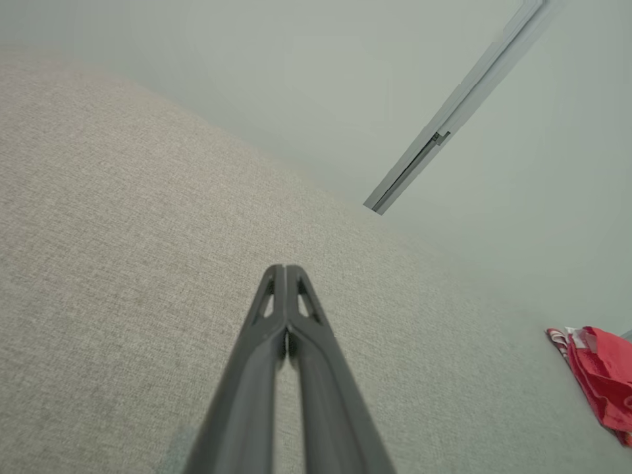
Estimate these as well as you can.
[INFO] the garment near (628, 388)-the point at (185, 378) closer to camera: the point at (185, 378)
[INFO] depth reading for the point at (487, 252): 0.959 m
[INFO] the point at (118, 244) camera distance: 0.197 m
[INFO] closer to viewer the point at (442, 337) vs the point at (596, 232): the point at (442, 337)
